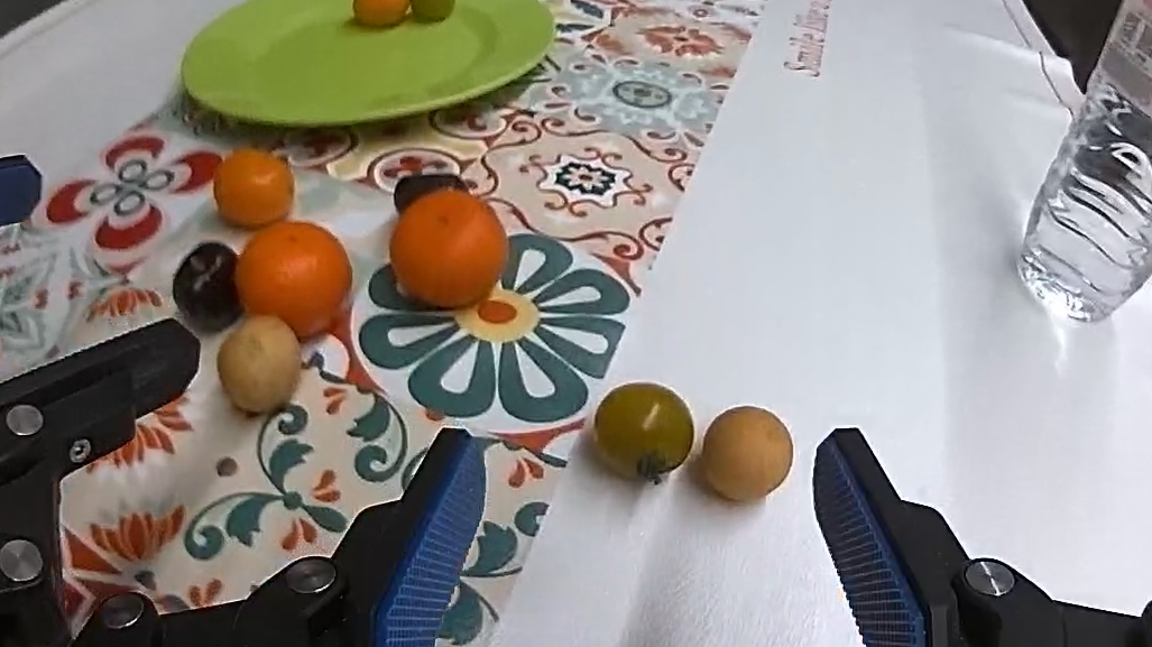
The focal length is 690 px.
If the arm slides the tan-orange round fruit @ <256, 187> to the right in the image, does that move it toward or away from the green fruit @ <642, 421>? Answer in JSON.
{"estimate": "toward"}

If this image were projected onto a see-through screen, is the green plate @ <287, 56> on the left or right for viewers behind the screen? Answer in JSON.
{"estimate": "right"}

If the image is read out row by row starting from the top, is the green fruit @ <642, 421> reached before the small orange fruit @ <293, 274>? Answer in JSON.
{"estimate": "no"}

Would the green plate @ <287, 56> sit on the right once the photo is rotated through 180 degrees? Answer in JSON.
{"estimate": "yes"}

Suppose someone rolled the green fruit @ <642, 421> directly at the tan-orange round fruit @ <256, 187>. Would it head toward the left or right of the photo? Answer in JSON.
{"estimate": "left"}

